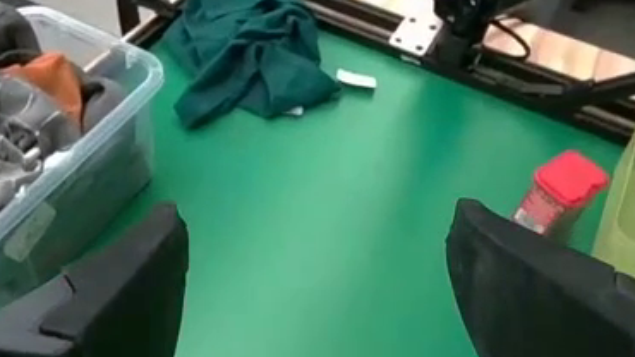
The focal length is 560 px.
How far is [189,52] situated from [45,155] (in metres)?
0.30

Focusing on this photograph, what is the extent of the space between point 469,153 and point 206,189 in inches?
12.28

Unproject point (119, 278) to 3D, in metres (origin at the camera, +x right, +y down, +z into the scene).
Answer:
(-0.026, 0.013, 0.071)

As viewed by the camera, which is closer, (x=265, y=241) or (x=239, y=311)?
(x=239, y=311)

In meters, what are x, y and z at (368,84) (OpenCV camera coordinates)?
(0.063, -0.121, 0.718)

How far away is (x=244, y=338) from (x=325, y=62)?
0.39 m

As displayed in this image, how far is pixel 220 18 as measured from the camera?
2.388 feet

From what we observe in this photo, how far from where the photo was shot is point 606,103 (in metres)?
0.74

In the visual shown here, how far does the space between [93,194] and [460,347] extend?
36.2 centimetres

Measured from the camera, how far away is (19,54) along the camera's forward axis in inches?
19.98

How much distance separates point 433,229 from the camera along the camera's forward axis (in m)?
0.60

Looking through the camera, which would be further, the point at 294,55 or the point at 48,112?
the point at 294,55

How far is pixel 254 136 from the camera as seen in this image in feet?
2.14

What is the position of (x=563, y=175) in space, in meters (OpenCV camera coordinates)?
(0.235, -0.004, 0.559)

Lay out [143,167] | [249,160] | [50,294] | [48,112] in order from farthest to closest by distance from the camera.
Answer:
1. [249,160]
2. [143,167]
3. [48,112]
4. [50,294]

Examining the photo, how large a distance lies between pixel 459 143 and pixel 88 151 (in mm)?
437

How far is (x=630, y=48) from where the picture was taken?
2279 millimetres

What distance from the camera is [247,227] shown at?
577mm

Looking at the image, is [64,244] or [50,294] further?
[64,244]

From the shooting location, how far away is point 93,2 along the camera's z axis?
2113mm

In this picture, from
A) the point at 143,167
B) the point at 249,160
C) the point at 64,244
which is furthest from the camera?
the point at 249,160

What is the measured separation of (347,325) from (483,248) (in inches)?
17.68

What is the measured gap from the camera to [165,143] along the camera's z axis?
63.2cm
